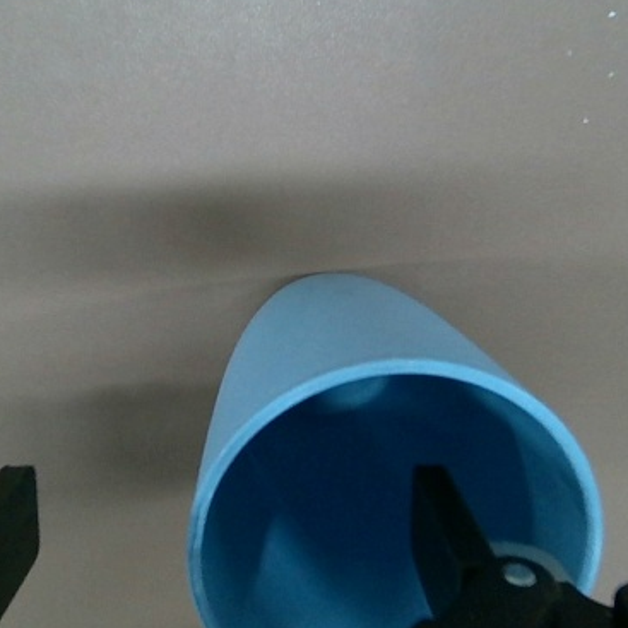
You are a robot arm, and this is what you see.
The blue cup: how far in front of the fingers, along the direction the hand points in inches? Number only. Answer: 1.2
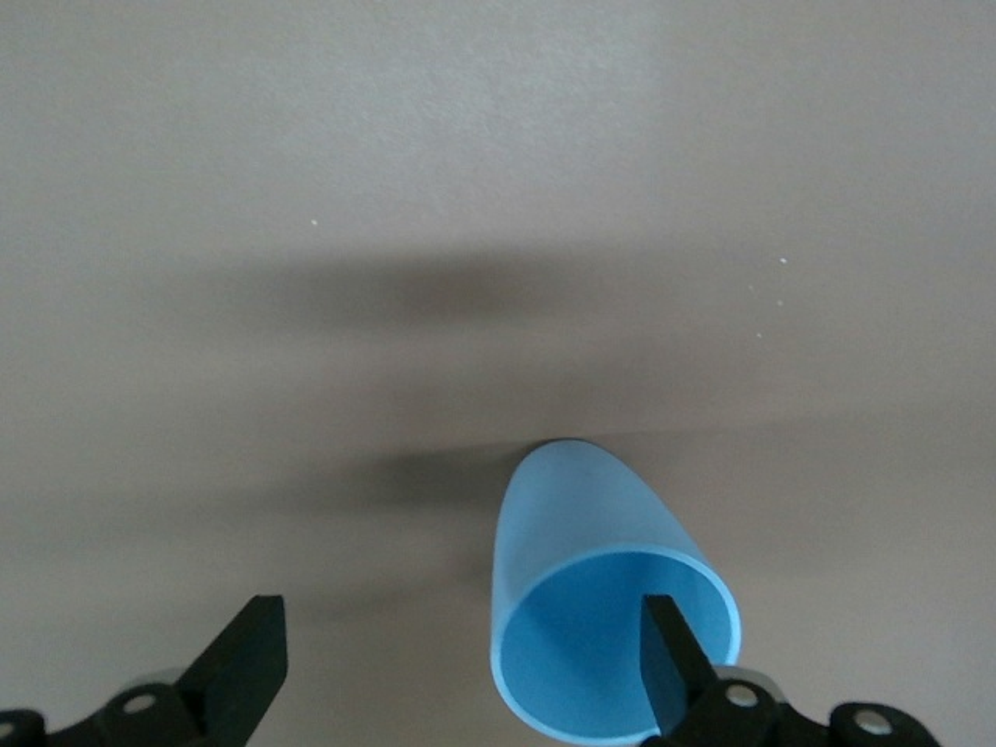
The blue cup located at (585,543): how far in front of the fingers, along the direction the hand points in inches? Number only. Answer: 0.9
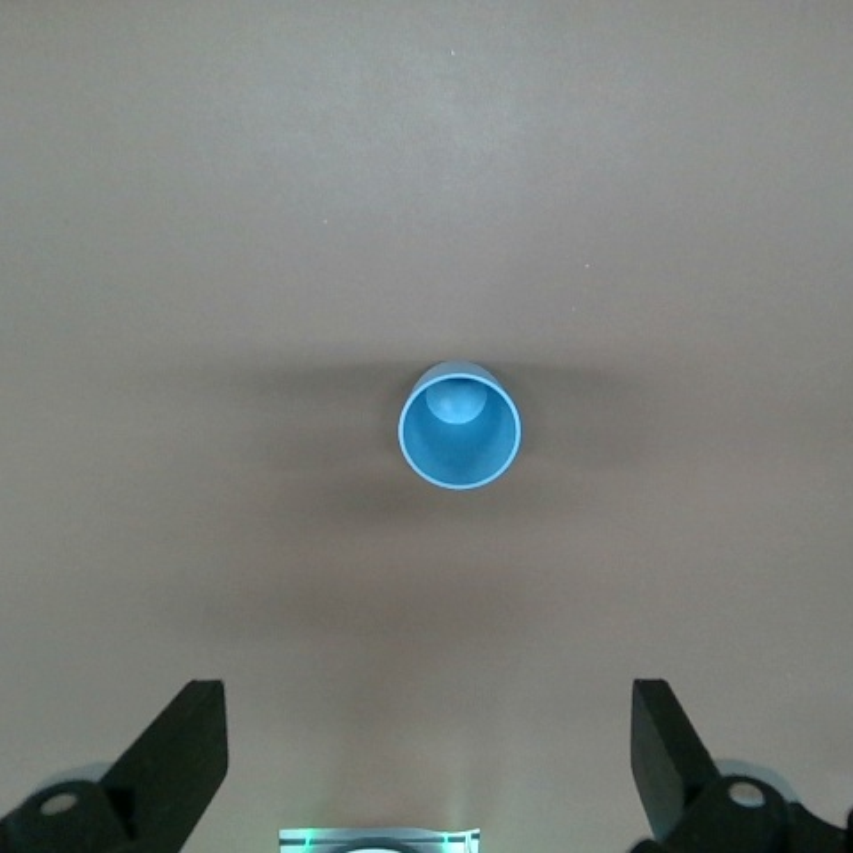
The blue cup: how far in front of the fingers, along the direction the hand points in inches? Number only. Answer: 15.3
